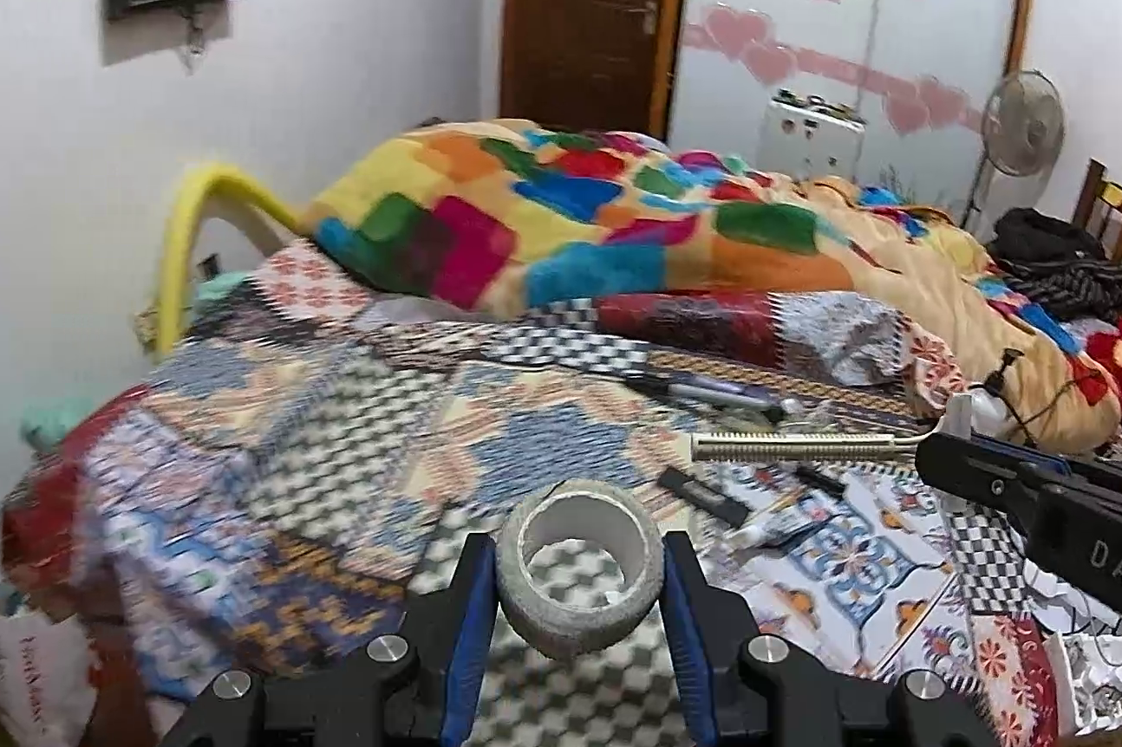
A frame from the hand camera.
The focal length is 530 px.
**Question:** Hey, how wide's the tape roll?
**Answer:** 3.7 cm

